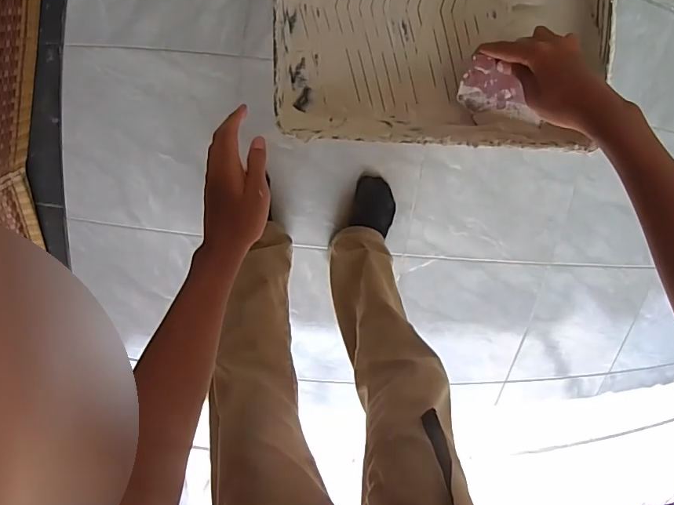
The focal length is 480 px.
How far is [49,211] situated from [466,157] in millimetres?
1021

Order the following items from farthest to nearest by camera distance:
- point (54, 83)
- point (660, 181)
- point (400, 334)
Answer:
point (54, 83)
point (400, 334)
point (660, 181)

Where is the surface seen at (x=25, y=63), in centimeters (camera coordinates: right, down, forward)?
(-69.6, -39.0, 84.0)

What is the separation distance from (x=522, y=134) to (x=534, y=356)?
1.002 m

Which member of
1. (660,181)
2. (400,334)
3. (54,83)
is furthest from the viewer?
(54,83)

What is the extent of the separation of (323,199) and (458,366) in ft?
2.006

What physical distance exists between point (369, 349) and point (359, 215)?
325 mm

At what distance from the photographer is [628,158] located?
331 mm

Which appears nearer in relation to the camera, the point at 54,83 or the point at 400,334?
the point at 400,334

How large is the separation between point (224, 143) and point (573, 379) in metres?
1.335

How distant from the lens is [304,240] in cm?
107.5

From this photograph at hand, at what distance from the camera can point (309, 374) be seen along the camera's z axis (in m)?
1.238

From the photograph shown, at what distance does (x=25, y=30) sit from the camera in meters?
0.804

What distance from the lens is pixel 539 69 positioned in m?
0.374

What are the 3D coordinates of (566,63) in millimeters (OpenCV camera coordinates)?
(197, -156, 355)

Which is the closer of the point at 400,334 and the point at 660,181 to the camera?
the point at 660,181

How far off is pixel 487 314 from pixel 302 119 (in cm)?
87.6

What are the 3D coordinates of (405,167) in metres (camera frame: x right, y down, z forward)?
(0.146, -0.180, 1.006)

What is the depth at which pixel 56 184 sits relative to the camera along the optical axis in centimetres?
99.3

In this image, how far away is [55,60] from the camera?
881 millimetres

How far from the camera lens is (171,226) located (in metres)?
1.025

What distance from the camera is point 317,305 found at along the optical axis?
116.7cm
